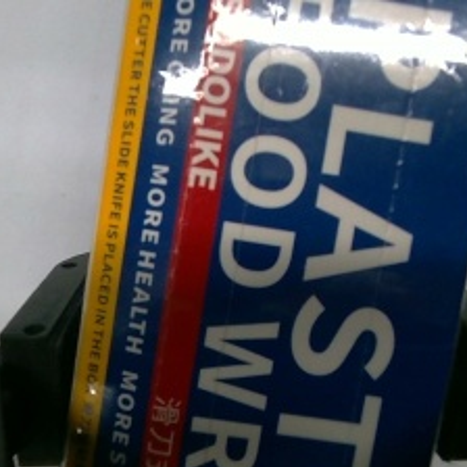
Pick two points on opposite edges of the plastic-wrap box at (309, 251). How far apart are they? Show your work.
Actual size ≈ 4.5 cm
Endpoints: (99, 220), (466, 275)
Size in pixels = √((466 - 99)² + (275 - 220)²) = 371 px
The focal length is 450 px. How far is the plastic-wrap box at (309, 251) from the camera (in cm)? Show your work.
Depth = focal length × actual size / size in pixels = 450 × 4.5 / 371 = 5.5 cm
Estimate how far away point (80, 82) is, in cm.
11.4
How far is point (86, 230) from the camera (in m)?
0.12
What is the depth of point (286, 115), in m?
0.05
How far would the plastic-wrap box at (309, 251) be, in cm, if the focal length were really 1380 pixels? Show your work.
Depth = focal length × actual size / size in pixels = 1380 × 4.5 / 371 = 16.7 cm
